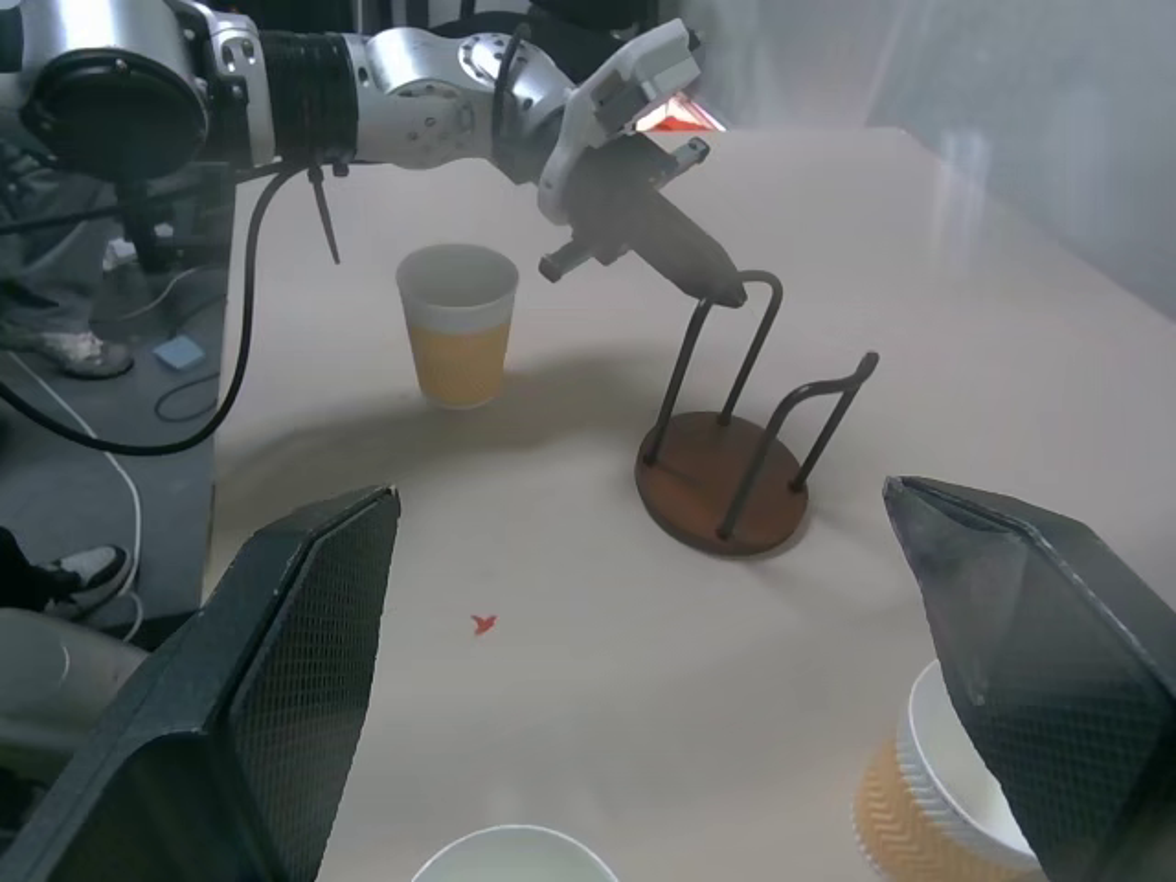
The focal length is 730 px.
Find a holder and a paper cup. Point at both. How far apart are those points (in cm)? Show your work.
Holder: at (721, 482), depth: about 43.9 cm
Paper cup: at (454, 285), depth: about 45.4 cm
Difference in the image plane: about 20.4 cm
Depth difference = 45.4 - 43.9 = 1.5 cm
Distance = sqrt(difference in the image plane^2 + depth difference^2) = sqrt(20.4^2 + 1.5^2) = 20.5 cm
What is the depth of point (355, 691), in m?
0.083
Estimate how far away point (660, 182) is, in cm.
36.6
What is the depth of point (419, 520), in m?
0.401
